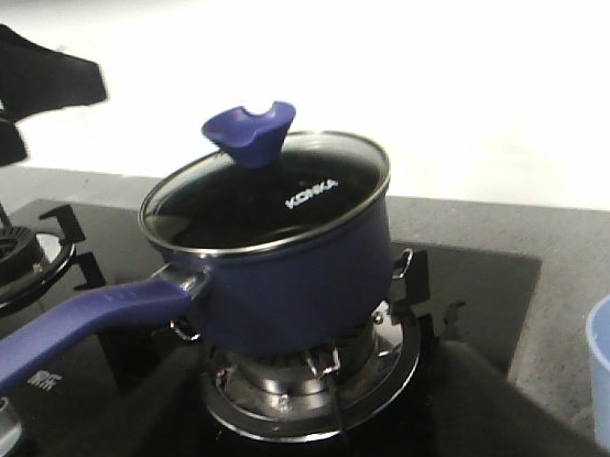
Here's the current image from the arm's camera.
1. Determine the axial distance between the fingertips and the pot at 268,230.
7.1 in.
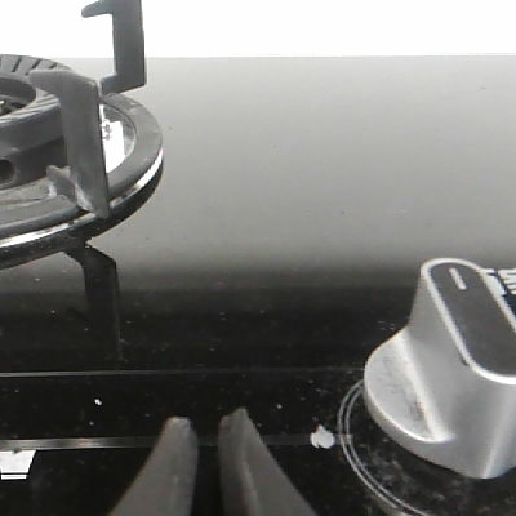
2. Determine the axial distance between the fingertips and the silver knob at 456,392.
0.8 in.
